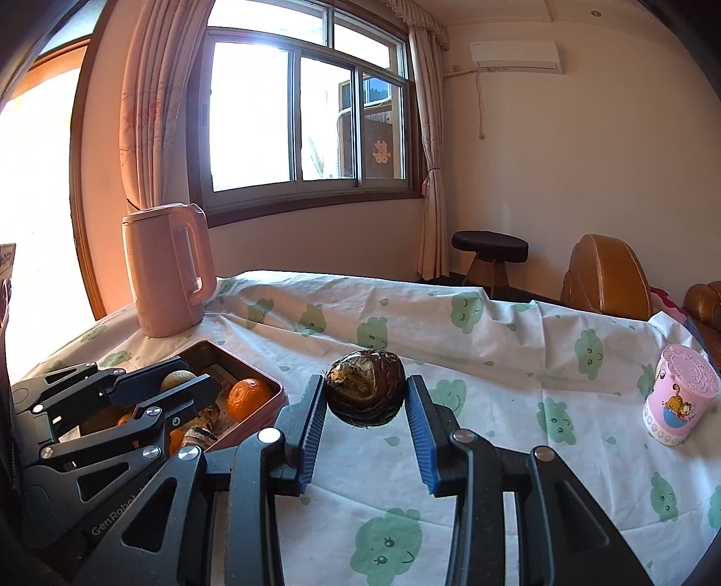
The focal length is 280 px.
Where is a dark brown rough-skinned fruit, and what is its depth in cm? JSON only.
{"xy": [365, 392], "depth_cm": 10.9}
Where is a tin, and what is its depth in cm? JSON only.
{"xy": [265, 378], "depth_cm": 24.1}
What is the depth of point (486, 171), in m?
2.002
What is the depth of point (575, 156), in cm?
143.5
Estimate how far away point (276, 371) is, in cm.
31.0
